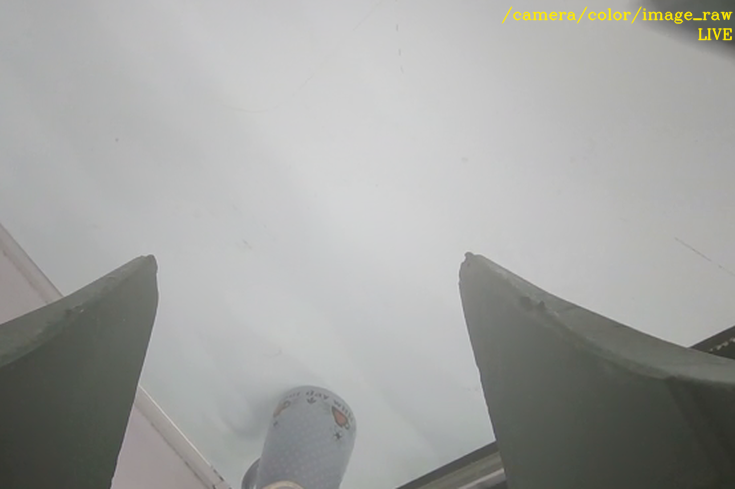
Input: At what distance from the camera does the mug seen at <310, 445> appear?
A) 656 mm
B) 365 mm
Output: B
